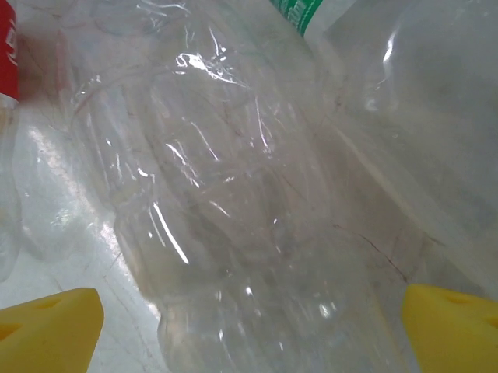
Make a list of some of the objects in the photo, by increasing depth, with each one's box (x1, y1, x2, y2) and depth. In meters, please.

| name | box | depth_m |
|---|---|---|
| clear plastic bottle | [272, 0, 498, 297] | 0.118 |
| clear plastic bottle | [58, 0, 404, 373] | 0.122 |

